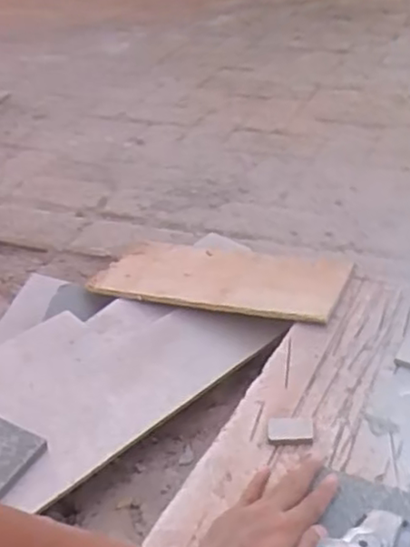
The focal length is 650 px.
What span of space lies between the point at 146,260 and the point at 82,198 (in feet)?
1.133

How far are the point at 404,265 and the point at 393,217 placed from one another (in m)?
0.142

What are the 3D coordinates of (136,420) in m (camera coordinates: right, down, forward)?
(-0.076, 0.164, 0.721)

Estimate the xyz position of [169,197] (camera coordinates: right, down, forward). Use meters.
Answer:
(-0.069, -0.147, 1.261)

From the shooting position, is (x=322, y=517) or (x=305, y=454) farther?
(x=305, y=454)

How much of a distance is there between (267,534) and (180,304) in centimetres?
42.1

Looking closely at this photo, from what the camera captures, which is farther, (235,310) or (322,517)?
(235,310)

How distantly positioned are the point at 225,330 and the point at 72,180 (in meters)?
0.651

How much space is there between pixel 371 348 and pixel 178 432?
25.9 centimetres

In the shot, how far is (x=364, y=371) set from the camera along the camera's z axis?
72.0 cm

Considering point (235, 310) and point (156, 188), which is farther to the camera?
point (156, 188)

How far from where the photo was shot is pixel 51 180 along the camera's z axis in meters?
1.358

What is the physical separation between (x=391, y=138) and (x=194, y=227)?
1.778 feet

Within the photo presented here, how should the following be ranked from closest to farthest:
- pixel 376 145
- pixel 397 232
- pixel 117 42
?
pixel 397 232
pixel 376 145
pixel 117 42

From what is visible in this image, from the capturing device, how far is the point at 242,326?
82.8 cm

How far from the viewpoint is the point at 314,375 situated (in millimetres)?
720

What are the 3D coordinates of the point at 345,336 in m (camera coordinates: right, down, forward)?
(0.170, 0.077, 0.772)

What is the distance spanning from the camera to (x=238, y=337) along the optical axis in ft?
2.686

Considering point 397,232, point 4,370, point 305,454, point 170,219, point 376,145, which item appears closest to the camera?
point 305,454

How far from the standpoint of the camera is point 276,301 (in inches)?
32.97

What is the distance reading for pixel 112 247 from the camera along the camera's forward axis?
3.655 feet

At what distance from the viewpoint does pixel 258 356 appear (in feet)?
2.690

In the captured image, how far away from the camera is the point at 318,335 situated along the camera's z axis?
77.9 centimetres
